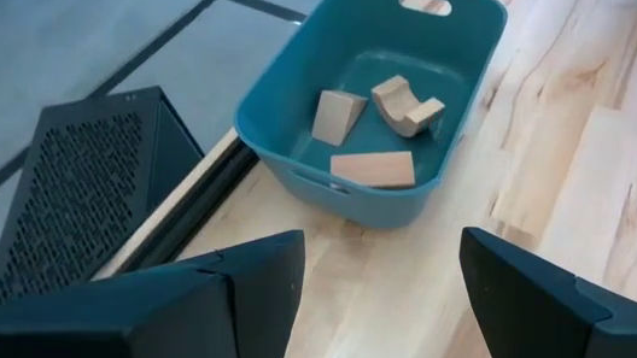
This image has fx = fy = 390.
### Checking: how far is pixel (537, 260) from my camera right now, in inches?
~3.1 inches

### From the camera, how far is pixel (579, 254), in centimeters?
~26.1 centimeters

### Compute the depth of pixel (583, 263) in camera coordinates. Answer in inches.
~10.1 inches

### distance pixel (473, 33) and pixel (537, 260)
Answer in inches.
~11.5 inches

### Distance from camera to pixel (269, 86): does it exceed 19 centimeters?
yes

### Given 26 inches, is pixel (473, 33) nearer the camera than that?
yes

